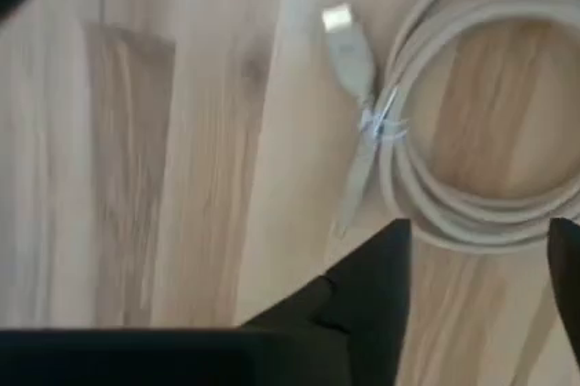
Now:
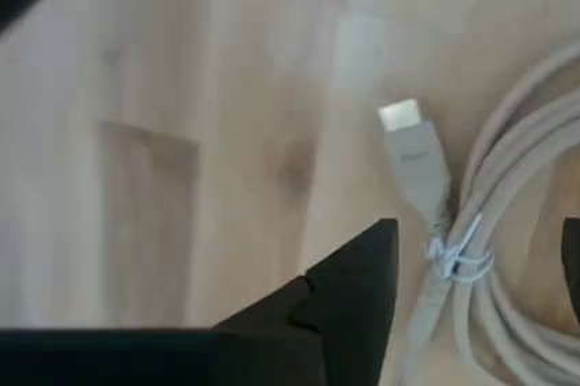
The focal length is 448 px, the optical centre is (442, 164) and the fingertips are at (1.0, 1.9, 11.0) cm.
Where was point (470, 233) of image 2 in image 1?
[390, 102]
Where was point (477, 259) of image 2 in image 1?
[396, 122]
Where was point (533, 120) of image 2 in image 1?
[435, 21]
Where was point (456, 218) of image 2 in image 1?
[379, 94]
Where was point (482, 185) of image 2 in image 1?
[399, 69]
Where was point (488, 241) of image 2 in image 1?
[403, 109]
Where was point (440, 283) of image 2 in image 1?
[369, 143]
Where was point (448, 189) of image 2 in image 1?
[373, 73]
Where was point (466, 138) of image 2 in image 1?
[385, 37]
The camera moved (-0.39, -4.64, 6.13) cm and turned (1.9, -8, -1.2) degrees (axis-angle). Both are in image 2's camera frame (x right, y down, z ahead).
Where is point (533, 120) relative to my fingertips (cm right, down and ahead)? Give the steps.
Same point in image 1: (435, 21)
Lens distortion: small
With the camera's turn undone = (435, 21) rotated by (-1.9, 8, 1.2) degrees = (500, 37)
Shift in y = 37 - 120 = -83 px
Pixels from centre = 37 - 164 = -127 px
Depth = (focal length * move down - pixels from centre * move ahead) / shift = (448 * (-4.64) - (-127) * 6.13) / (-83) = (-2078.72 - (-778.51)) / (-83) = -1300.21 / (-83) = 15.7 cm
Right of the camera = (x - centre x) * depth / focal length = (533 - 442) * 15.7 / 448 = 3.2 cm
Down from the camera = (y - centre y) * depth / focal length = (120 - 164) * 15.7 / 448 = -1.5 cm
Offset = (right, down, depth) - fingertips = (3.2, -1.5, 15.7) - (1.0, 1.9, 11.0) = (2.2, -3.4, 4.7) cm
Is that point where the fingertips would close? no
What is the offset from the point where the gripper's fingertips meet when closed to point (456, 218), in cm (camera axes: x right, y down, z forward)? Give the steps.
Same point in image 1: (379, 94)
Lens distortion: small
With the camera's turn undone = (379, 94) rotated by (-1.9, 8, 1.2) degrees = (443, 109)
Shift in y = 109 - 218 = -109 px
Pixels from centre = 109 - 164 = -55 px
Depth = (focal length * move down - pixels from centre * move ahead) / shift = (448 * (-4.64) - (-55) * 6.13) / (-109) = (-2078.72 - (-337.15)) / (-109) = -1741.57 / (-109) = 16.0 cm
Right of the camera = (x - centre x) * depth / focal length = (456 - 442) * 16.0 / 448 = 0.5 cm
Down from the camera = (y - centre y) * depth / focal length = (218 - 164) * 16.0 / 448 = 1.9 cm
Offset = (right, down, depth) - fingertips = (0.5, 1.9, 16.0) - (1.0, 1.9, 11.0) = (-0.5, 0.0, 5.0) cm
Is that point where the fingertips would close? no
